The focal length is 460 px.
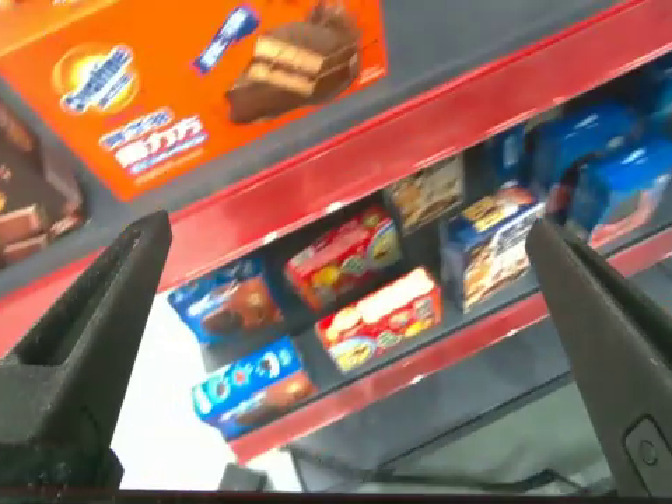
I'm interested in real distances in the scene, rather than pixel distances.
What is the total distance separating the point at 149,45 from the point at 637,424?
0.710 ft

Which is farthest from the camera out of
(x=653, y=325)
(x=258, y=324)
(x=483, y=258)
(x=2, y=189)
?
(x=258, y=324)

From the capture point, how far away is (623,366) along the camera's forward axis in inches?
3.53

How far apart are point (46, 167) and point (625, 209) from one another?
586 millimetres

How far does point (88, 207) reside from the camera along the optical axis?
10.27 inches

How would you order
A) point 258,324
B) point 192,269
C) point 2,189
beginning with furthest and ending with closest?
1. point 258,324
2. point 192,269
3. point 2,189

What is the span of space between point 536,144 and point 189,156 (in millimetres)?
501

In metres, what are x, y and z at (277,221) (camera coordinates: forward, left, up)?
(0.270, 0.034, 0.018)

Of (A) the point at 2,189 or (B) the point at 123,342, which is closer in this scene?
(B) the point at 123,342

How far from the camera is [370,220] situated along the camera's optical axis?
2.028 ft

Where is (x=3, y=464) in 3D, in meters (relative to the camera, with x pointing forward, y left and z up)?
(0.060, 0.046, -0.029)

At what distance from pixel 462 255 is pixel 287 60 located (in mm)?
321

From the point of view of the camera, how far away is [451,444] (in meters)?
0.963

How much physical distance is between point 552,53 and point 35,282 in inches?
12.51

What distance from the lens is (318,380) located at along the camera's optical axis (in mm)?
588

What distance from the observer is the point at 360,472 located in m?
0.908

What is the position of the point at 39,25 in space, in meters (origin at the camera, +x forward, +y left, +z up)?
(0.179, 0.119, 0.091)

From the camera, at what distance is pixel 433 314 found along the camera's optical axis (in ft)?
1.887

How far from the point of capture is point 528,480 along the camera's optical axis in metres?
0.923

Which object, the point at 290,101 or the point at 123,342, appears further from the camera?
the point at 290,101

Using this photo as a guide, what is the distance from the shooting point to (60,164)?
255 millimetres

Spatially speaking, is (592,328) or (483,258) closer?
(592,328)

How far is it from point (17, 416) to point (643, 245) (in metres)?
0.694
